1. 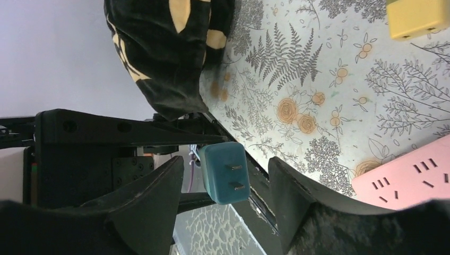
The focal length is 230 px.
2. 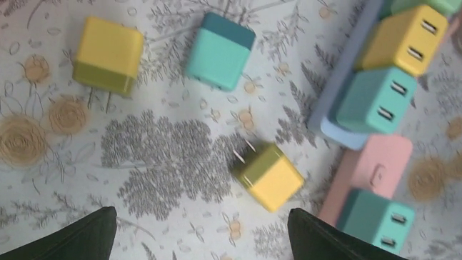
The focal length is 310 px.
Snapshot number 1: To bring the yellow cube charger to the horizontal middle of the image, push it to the left.
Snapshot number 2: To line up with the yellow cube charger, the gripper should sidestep right.
